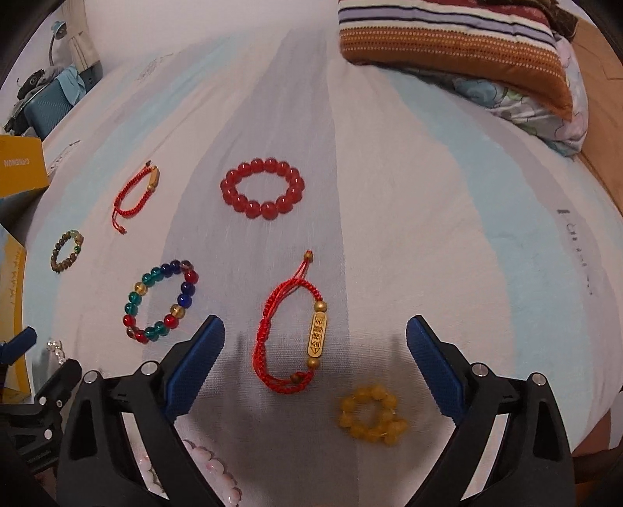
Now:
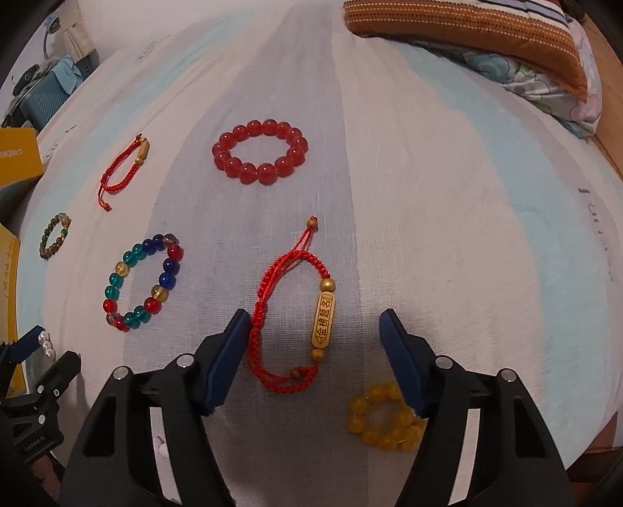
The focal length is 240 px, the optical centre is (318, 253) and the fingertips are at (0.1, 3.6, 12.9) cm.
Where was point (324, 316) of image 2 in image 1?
[318, 331]
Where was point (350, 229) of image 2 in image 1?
[339, 259]
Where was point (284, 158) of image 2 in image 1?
[284, 196]
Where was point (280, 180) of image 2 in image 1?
[281, 216]
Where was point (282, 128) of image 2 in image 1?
[282, 167]
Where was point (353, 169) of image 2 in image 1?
[343, 206]
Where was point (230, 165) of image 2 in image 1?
[237, 201]
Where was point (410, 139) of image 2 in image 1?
[395, 175]
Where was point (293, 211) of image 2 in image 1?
[291, 244]
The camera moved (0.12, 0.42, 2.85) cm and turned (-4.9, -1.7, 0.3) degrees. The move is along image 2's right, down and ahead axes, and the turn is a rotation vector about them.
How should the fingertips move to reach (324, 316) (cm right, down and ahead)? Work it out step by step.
Same point in image 1: (318, 331)
Lens distortion: small
Corrected for the turn = (318, 331) rotated by (4.9, 1.7, -0.3) degrees = (325, 309)
Disparity in y = 309 - 316 = -7 px, too small to triangulate
Depth ≈ 11.5 cm
Right of the camera = (x - centre x) × depth / focal length = (324 - 318) × 11.5 / 240 = 0.3 cm
Down from the camera = (y - centre y) × depth / focal length = (316 - 253) × 11.5 / 240 = 3.0 cm
Offset = (right, down, depth) - fingertips = (0.3, 3.0, 11.5) - (0.1, 3.6, 12.9) = (0.2, -0.6, -1.4) cm
Would closing now pinch that exact spot? yes
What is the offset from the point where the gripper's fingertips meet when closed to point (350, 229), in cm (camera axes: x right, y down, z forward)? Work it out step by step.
Same point in image 1: (339, 259)
Lens distortion: small
Corrected for the turn = (339, 259) rotated by (4.9, 1.7, -0.3) degrees = (346, 238)
Disparity in y = 238 - 229 = 9 px, too small to triangulate
Depth ≈ 13.9 cm
Right of the camera = (x - centre x) × depth / focal length = (350 - 318) × 13.9 / 240 = 1.9 cm
Down from the camera = (y - centre y) × depth / focal length = (229 - 253) × 13.9 / 240 = -1.4 cm
Offset = (right, down, depth) - fingertips = (1.9, -1.4, 13.9) - (0.1, 3.6, 12.9) = (1.8, -5.0, 1.0) cm
Would closing now pinch that exact spot? no
